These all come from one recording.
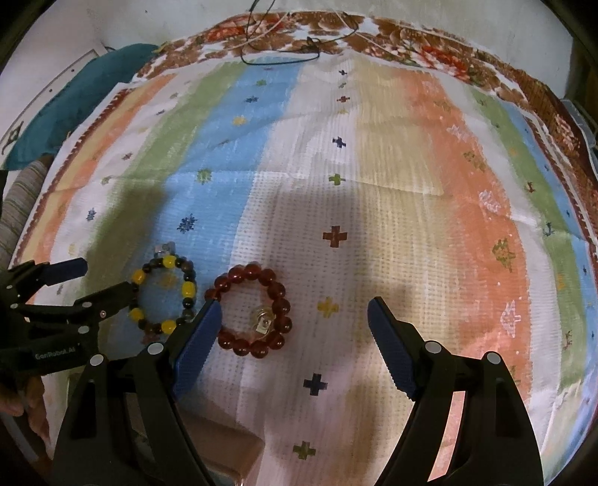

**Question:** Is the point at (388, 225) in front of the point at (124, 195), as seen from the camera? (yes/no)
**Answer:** yes

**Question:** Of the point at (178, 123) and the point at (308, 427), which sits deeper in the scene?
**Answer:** the point at (178, 123)

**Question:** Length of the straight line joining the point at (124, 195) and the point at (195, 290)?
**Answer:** about 18.4 centimetres

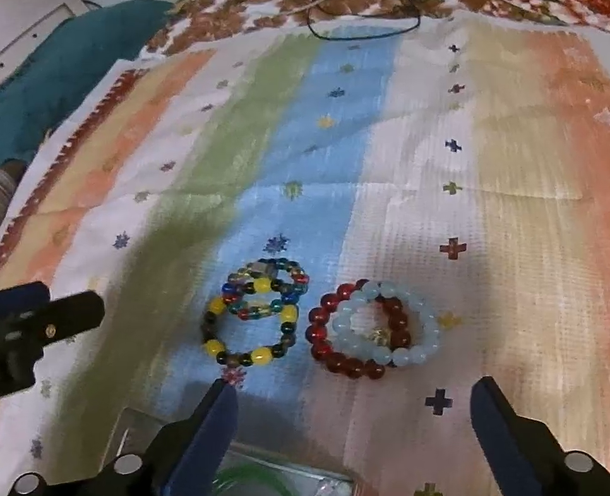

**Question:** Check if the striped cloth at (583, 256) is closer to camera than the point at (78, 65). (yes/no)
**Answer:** yes

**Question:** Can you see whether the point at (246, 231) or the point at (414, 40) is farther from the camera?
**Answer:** the point at (414, 40)

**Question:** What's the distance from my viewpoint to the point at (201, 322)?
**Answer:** about 29.4 centimetres

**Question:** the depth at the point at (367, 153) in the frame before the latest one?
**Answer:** about 22.8 centimetres

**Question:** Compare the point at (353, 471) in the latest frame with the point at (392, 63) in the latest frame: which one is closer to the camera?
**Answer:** the point at (353, 471) in the latest frame

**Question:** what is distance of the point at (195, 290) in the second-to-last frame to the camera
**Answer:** about 17.6 centimetres

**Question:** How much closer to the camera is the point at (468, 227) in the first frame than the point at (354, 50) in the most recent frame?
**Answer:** 32.5 centimetres

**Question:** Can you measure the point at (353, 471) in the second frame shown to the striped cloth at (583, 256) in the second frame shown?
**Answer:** about 22.1 centimetres

